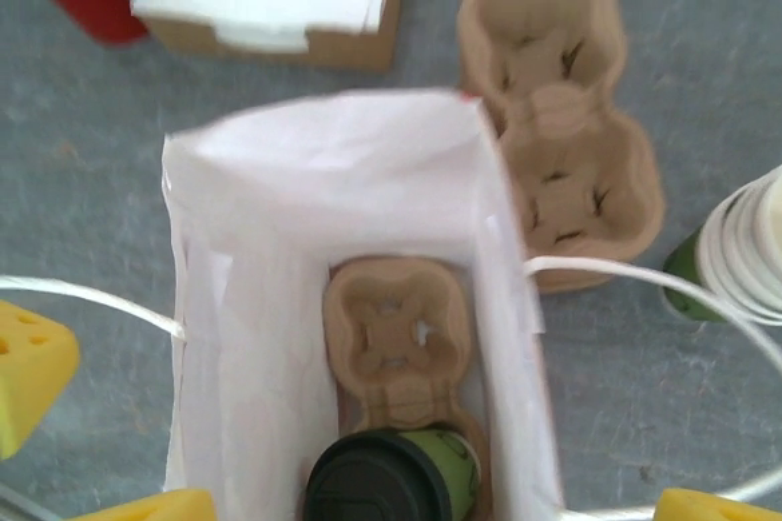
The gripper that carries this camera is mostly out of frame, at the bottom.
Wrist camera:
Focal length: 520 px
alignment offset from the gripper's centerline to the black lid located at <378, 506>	left by 2.9cm, then down by 13.9cm
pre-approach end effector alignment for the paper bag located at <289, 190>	left by 6.5cm, then up by 2.1cm
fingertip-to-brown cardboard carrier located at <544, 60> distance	37.9cm
